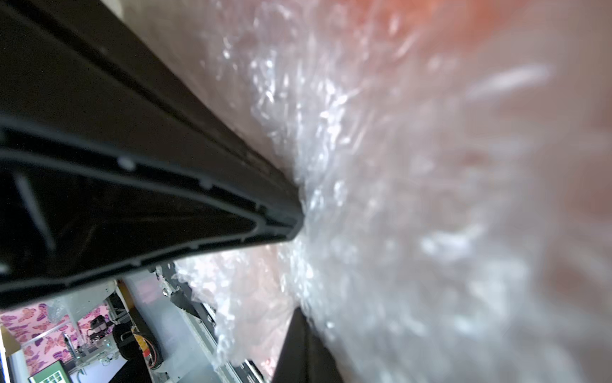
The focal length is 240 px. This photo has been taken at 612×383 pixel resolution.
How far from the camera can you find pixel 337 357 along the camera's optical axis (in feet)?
0.234

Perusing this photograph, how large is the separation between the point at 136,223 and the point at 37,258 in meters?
0.020

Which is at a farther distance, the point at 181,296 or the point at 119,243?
the point at 181,296

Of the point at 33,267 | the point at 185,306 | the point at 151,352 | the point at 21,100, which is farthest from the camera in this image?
the point at 151,352

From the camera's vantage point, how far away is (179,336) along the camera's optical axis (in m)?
0.336

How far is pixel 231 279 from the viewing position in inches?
4.13

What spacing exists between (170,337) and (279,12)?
486mm

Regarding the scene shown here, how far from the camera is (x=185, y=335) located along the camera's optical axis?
0.306 metres

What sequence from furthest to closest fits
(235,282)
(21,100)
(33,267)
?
(235,282) → (33,267) → (21,100)

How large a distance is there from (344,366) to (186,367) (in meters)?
0.428

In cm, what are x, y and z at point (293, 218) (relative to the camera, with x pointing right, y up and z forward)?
(-0.4, -0.8, 7.3)

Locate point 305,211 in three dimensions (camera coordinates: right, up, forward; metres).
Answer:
(0.000, -0.006, 0.075)

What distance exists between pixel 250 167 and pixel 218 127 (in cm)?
1.2

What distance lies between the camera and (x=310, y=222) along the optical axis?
0.075 meters

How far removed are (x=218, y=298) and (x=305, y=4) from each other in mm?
111

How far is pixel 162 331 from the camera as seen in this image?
0.439m

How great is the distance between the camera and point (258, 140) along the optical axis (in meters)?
0.078

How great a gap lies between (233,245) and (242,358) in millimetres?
73

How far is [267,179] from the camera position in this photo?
66 millimetres

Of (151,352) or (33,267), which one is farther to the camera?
(151,352)

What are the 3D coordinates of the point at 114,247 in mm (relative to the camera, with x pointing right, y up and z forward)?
(-52, -14, 64)

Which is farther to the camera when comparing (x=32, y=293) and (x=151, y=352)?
(x=151, y=352)

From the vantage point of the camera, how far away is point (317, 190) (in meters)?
0.070
